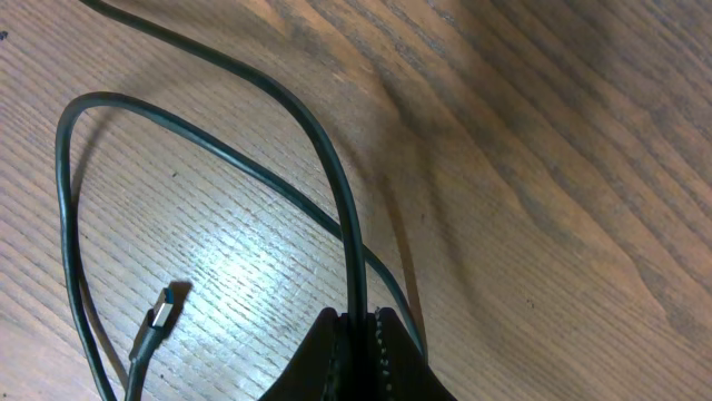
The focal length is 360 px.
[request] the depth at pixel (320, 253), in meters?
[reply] 0.166 m
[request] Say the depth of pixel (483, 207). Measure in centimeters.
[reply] 16.5 cm
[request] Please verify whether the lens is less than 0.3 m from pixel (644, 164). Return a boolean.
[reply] True
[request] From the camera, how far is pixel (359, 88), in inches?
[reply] 6.2 in
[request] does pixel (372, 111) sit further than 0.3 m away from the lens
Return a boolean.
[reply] False
